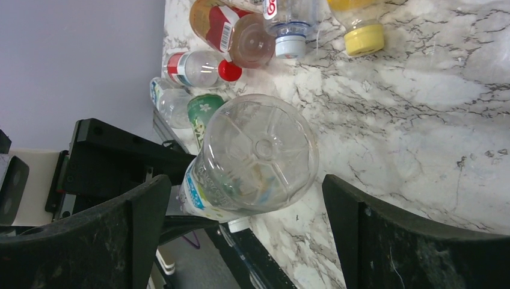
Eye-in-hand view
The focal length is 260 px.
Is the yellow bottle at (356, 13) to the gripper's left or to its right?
right
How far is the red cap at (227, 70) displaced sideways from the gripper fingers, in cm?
left: 3.1cm
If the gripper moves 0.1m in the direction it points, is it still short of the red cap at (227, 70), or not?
yes
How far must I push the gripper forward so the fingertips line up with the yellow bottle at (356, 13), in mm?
170mm
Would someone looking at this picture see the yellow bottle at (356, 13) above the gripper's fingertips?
yes
